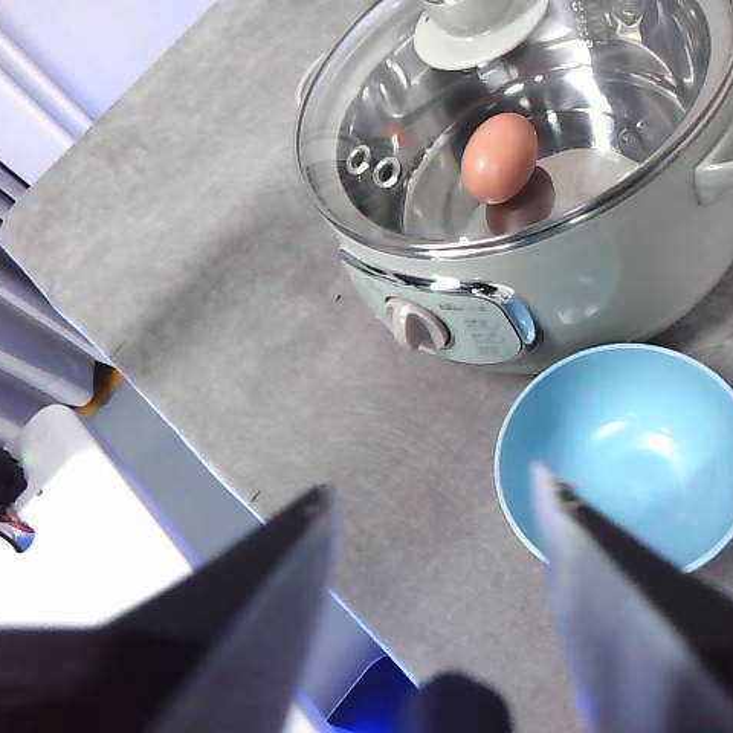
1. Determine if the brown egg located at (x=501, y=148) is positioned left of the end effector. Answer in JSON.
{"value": false}
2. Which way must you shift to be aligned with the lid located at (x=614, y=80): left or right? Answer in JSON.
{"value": "right"}
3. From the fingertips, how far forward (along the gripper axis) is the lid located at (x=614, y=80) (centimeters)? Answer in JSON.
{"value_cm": 34.0}
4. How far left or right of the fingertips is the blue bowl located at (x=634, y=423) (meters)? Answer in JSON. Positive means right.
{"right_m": 0.103}
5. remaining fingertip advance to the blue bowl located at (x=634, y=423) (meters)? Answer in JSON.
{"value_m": 0.215}
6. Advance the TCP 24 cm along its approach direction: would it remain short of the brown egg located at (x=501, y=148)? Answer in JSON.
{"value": true}
